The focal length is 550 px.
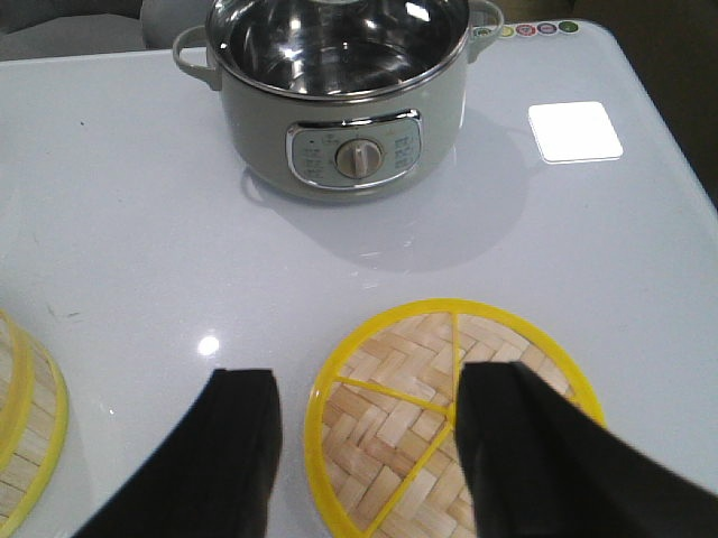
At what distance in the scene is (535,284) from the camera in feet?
1.655

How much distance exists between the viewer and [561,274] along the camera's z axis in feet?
1.671

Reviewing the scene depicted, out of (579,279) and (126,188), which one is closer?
(579,279)

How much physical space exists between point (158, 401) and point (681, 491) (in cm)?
43.5

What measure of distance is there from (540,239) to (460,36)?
0.202 meters

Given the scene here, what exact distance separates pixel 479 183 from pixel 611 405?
0.250 meters

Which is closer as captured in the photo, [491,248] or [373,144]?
[373,144]

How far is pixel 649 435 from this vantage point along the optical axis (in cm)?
42.2

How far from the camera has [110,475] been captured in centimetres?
41.4

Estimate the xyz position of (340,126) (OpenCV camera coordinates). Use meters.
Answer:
(-0.012, -0.108, 0.457)

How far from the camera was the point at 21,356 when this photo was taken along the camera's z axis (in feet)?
1.310

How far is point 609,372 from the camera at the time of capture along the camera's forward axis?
452 mm

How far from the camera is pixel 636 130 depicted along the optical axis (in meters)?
0.619

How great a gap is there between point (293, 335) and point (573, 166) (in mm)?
347

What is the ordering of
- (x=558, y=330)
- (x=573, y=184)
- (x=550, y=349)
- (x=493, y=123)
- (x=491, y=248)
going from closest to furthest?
(x=550, y=349), (x=558, y=330), (x=491, y=248), (x=573, y=184), (x=493, y=123)

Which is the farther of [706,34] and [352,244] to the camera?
[706,34]

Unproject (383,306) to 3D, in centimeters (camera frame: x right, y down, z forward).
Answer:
(2.5, 4.5, 49.4)

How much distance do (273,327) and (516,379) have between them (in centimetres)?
39.4

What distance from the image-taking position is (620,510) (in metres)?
0.067

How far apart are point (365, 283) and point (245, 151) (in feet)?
0.567

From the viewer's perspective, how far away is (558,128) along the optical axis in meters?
0.624

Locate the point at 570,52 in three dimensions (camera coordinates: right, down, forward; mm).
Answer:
(272, -258, 705)

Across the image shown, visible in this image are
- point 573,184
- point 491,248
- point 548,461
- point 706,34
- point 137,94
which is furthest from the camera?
point 706,34
